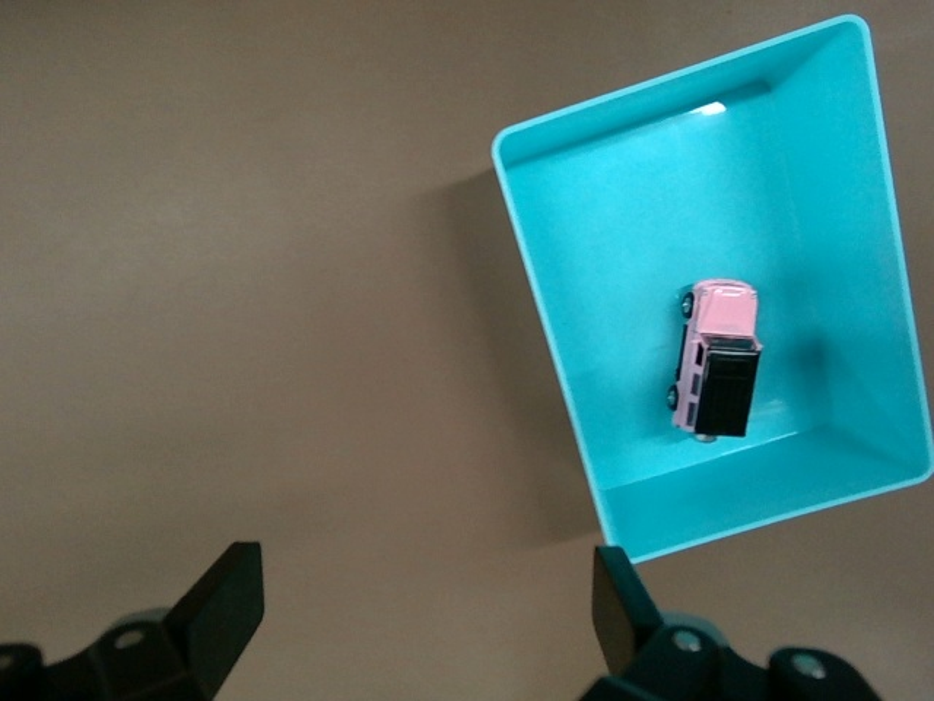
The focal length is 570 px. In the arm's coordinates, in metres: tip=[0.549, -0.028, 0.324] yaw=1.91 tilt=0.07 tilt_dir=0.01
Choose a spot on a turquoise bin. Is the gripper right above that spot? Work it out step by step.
Turquoise bin: at (737, 164)
Where the gripper would land: (462, 354)
Offset right in the picture ≈ 0.226 m
Offset up in the picture ≈ 0.156 m
Picture right, in the arm's axes = (cos(yaw), sin(yaw)) = (cos(1.91), sin(1.91)) = (-0.333, 0.943)
Picture up, in the arm's axes = (-sin(yaw), cos(yaw)) = (-0.943, -0.333)
Move = offset right * picture right + offset up * picture up = 0.226 * (-0.333, 0.943) + 0.156 * (-0.943, -0.333) = (-0.222, 0.161) m
Goal = tip + move = (0.549, -0.028) + (-0.222, 0.161) = (0.327, 0.133) m
Distance to move = sqrt((-0.222)^2 + 0.161^2) = 0.274 m
Lined up (within 0.02 m)? 0.274 >= 0.02, so no
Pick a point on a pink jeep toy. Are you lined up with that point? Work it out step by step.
Pink jeep toy: at (711, 393)
Where the gripper would land: (462, 354)
Offset right in the picture ≈ 0.196 m
Offset up in the picture ≈ -0.024 m
Picture right, in the arm's axes = (cos(yaw), sin(yaw)) = (cos(1.91), sin(1.91)) = (-0.333, 0.943)
Picture up, in the arm's axes = (-sin(yaw), cos(yaw)) = (-0.943, -0.333)
Move = offset right * picture right + offset up * picture up = 0.196 * (-0.333, 0.943) + (-0.024) * (-0.943, -0.333) = (-0.043, 0.193) m
Goal = tip + move = (0.549, -0.028) + (-0.043, 0.193) = (0.506, 0.165) m
Distance to move = sqrt((-0.043)^2 + 0.193^2) = 0.198 m
Lined up (within 0.02 m)? 0.198 >= 0.02, so no
